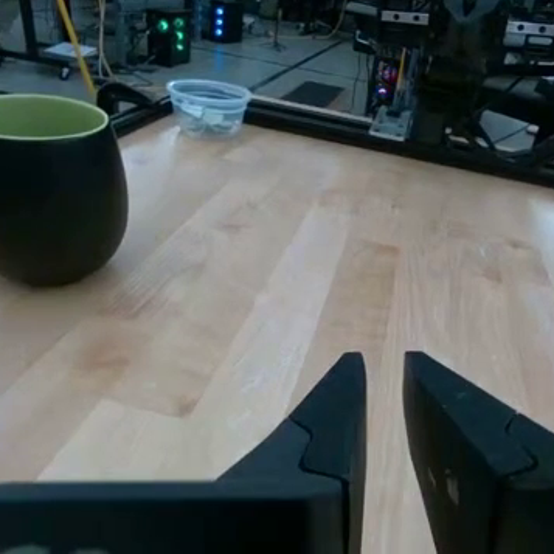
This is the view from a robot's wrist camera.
### Distance between end-effector fingertips and the thin slit at (x=382, y=384)?
(A) 0.203 metres
(B) 0.046 metres
(C) 0.425 metres
(D) 0.097 metres
(A)

